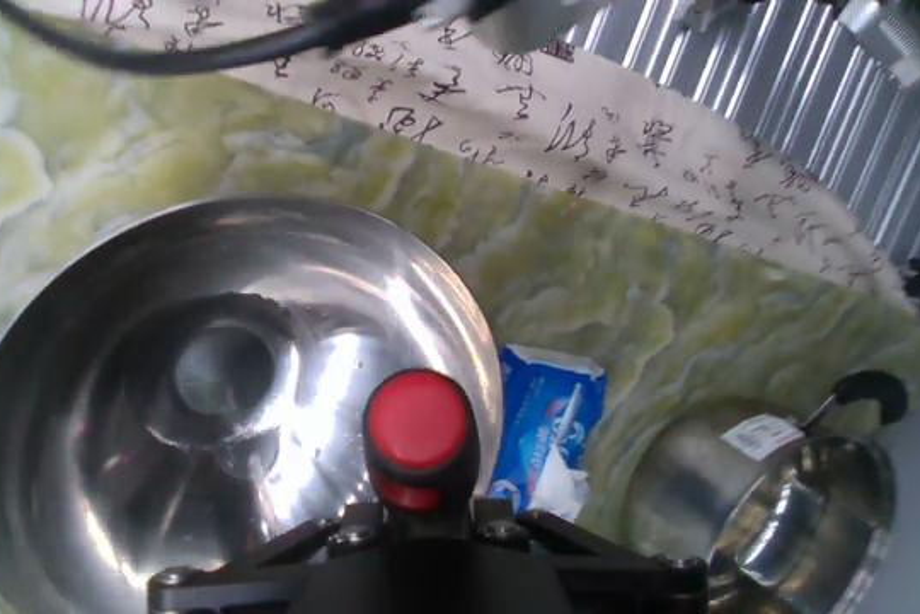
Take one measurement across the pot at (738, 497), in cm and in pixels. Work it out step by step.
Real size ≈ 23.6 cm
Opposite edges: (629, 492), (893, 492)
Size in pixels = 893 - 629 = 264 px
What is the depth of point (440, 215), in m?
0.553
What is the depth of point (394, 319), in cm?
46.6
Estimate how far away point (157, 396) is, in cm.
46.6
